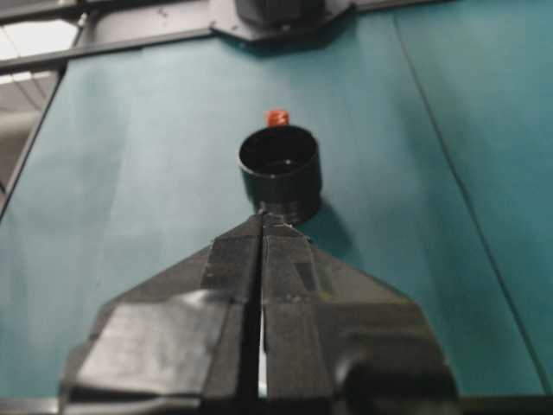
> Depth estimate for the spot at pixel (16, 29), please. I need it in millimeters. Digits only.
923
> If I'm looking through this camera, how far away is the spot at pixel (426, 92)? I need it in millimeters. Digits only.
613
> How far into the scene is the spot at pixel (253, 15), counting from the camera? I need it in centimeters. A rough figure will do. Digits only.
77
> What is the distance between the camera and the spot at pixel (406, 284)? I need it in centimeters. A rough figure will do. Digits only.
43
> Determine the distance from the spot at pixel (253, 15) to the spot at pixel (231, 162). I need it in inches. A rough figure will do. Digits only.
12
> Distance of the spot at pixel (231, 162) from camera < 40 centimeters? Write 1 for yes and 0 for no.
0
